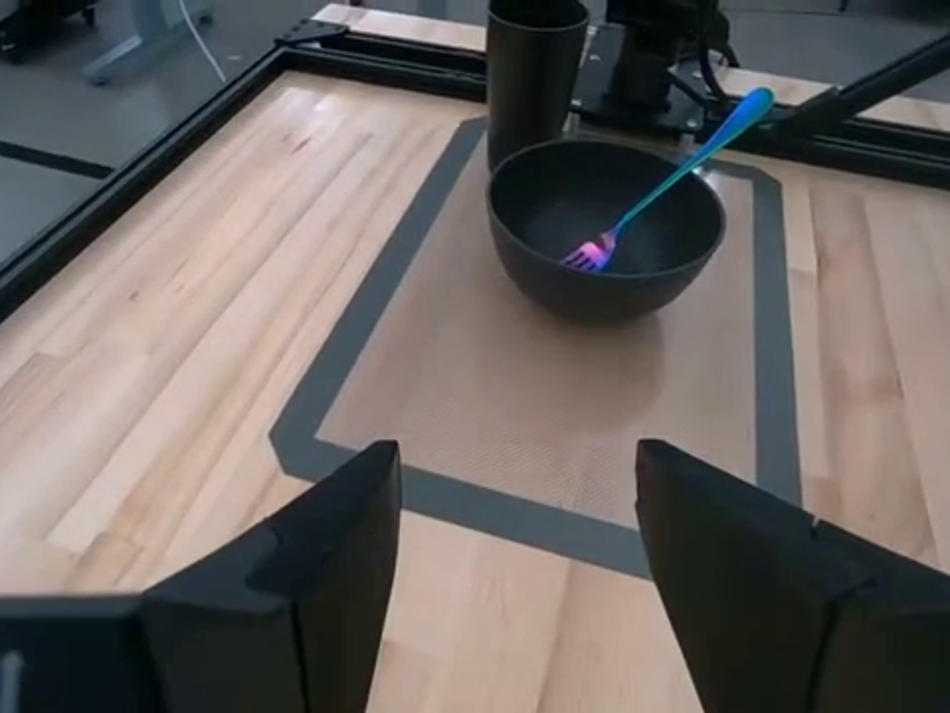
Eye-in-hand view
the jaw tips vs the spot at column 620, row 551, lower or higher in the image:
Higher.
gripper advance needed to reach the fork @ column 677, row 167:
36 centimetres.
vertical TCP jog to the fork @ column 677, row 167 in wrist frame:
3 centimetres up.
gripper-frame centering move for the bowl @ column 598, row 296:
7 centimetres to the right / 4 centimetres down.
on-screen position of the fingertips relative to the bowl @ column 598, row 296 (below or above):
Below.
